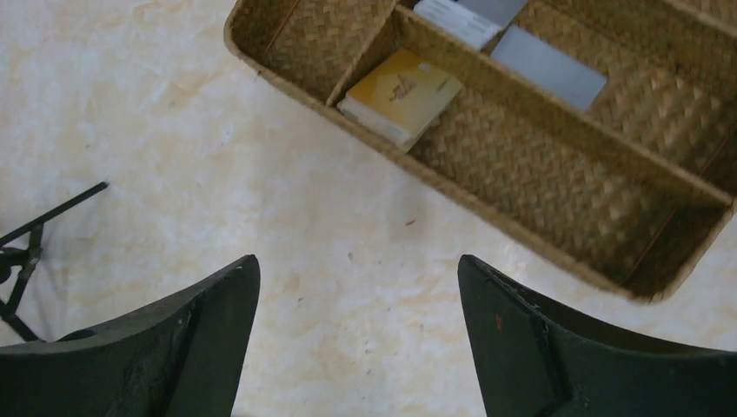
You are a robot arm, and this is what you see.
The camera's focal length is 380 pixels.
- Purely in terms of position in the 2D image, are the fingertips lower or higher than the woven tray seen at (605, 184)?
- In the 2D image, the fingertips appear lower than the woven tray seen at (605, 184).
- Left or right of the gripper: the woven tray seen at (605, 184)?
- That's right.
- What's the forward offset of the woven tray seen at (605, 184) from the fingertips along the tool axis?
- Still 11.8 cm.
